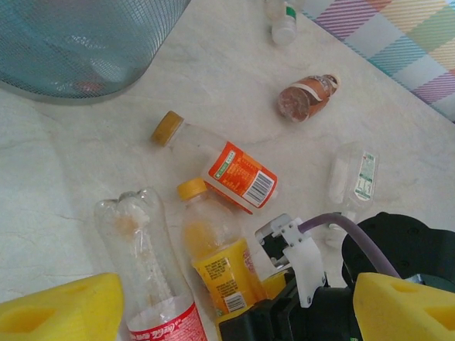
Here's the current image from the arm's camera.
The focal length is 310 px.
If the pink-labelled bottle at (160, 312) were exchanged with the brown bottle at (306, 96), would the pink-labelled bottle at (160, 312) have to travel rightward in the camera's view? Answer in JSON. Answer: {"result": "yes"}
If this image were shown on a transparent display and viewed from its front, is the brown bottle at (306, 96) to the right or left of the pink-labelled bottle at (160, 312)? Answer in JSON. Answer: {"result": "right"}
